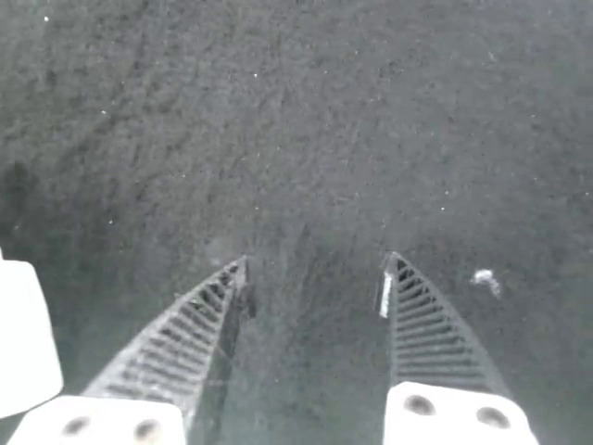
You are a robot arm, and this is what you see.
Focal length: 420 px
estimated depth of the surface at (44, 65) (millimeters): 163
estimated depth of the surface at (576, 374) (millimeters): 143
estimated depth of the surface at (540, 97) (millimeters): 156
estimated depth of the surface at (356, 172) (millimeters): 154
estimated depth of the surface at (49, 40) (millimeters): 165
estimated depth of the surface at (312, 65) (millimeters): 160
